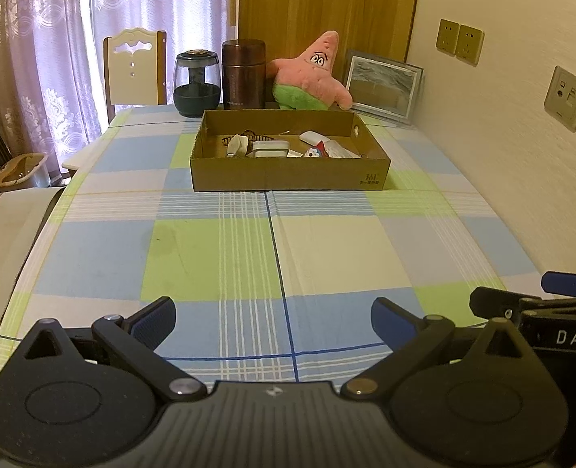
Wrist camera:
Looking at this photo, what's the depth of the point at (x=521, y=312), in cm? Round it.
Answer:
I'd estimate 12 cm.
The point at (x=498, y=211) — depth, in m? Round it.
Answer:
Its depth is about 0.52 m.
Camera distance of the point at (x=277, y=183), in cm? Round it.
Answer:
Close to 49 cm.
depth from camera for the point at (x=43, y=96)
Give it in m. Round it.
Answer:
The point at (x=43, y=96) sits about 1.23 m away.
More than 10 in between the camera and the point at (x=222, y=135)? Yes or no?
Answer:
yes
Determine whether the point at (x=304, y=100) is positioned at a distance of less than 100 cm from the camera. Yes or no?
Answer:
yes
